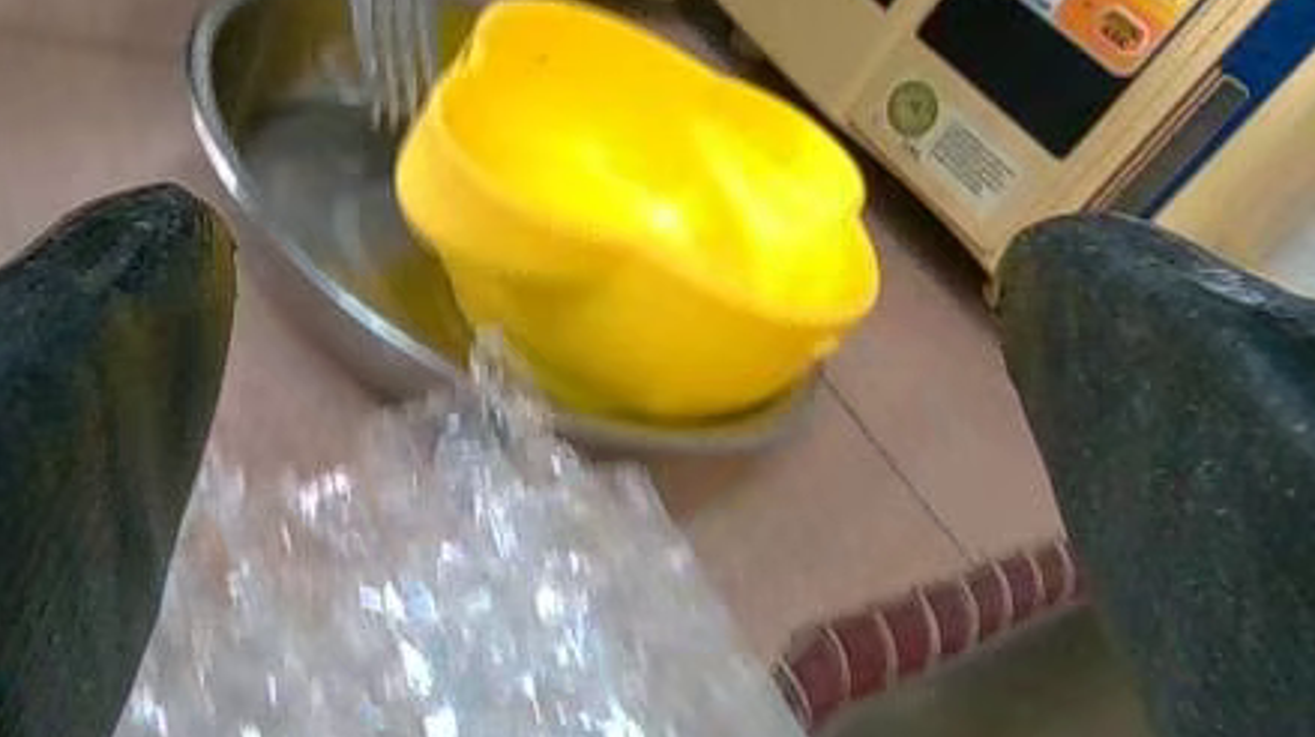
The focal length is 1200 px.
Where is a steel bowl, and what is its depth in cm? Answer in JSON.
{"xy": [301, 160], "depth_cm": 29.1}
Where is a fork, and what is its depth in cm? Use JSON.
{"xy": [402, 58], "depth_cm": 27.1}
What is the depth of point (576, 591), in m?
0.17
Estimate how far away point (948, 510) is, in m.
0.33
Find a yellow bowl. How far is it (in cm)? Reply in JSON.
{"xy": [633, 199], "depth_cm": 30.1}
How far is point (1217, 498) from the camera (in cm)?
7.2
